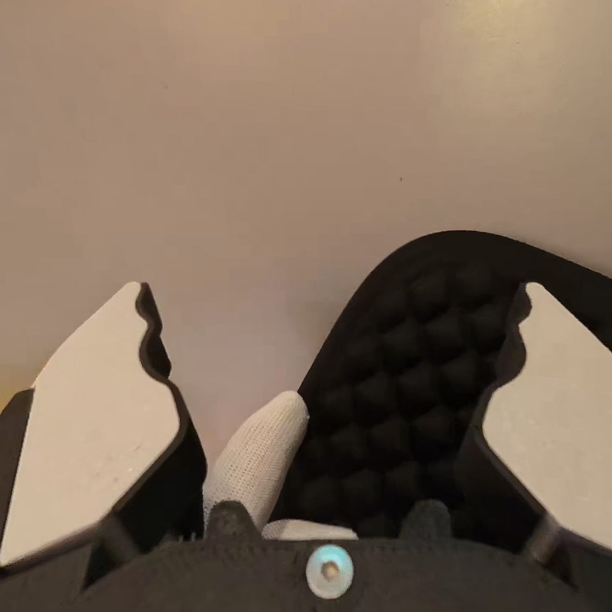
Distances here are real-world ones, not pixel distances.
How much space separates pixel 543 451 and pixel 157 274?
23.0 cm

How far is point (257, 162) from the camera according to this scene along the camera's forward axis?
23.1 cm

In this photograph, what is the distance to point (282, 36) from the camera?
238 mm

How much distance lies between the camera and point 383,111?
0.677ft

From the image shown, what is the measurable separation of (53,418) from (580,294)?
16.8 cm

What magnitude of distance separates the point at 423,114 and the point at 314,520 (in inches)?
8.04

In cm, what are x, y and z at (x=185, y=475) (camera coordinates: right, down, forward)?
(-2.2, 3.1, 7.2)

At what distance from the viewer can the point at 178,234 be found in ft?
0.81

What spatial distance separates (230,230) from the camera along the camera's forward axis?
0.23 m

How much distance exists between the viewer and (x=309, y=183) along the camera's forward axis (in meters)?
0.22

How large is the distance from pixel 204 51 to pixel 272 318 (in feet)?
0.62

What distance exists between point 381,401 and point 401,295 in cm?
4.6

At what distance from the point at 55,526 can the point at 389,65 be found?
0.24 metres

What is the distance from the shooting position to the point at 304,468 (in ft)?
0.55

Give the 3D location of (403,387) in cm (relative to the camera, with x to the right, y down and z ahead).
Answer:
(4.1, 3.4, 15.7)

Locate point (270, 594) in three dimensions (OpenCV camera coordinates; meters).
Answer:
(-0.004, 0.035, 0.047)

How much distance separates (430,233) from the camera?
0.617 feet

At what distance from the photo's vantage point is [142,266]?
0.25 meters
